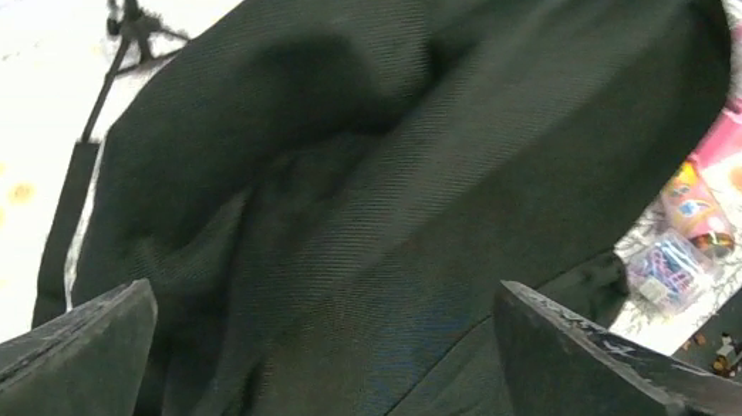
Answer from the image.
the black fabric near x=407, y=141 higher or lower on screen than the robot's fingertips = Higher.
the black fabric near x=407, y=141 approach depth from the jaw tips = 3.8 centimetres.
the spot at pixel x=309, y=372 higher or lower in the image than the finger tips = Lower.
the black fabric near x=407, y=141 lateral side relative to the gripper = Right.
